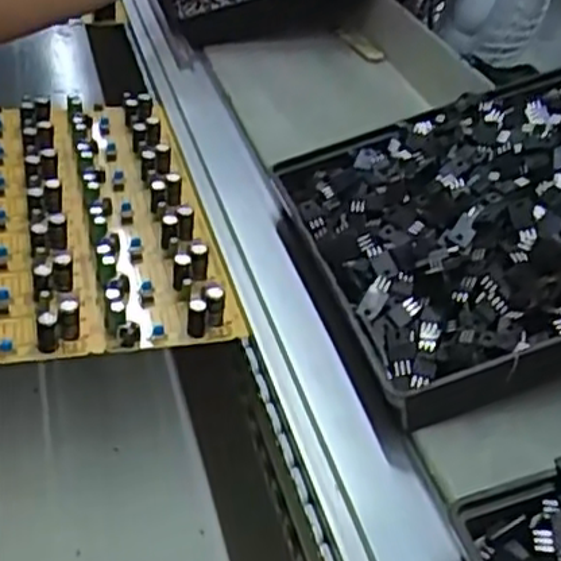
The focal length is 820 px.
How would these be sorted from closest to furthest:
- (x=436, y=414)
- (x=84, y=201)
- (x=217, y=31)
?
(x=436, y=414), (x=84, y=201), (x=217, y=31)

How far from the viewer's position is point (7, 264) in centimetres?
43.4

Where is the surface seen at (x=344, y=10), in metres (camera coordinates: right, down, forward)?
(0.054, -0.230, 0.698)

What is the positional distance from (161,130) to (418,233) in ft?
0.702

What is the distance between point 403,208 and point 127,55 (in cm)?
54.0

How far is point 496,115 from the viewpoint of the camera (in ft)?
1.459

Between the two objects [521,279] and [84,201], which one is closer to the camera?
[521,279]

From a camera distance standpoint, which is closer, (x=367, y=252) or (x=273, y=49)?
(x=367, y=252)

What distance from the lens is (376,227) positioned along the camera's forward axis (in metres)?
0.410

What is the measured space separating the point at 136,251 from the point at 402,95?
1.087 feet

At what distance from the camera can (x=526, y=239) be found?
0.377 m

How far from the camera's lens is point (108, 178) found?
507 millimetres

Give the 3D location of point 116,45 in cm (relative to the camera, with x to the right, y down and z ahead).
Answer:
(-16.8, -24.1, 83.4)

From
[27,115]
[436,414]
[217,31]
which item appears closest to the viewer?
[436,414]

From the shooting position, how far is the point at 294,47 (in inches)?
26.92

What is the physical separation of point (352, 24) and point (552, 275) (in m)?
0.417

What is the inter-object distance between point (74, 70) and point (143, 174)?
452 mm

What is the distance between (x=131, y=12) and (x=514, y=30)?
1.199 feet

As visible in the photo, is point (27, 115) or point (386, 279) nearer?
point (386, 279)

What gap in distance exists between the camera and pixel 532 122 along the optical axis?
17.09 inches

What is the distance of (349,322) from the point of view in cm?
37.4

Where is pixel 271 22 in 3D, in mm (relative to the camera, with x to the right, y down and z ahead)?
(-7, -215, 682)

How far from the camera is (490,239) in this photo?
0.380m
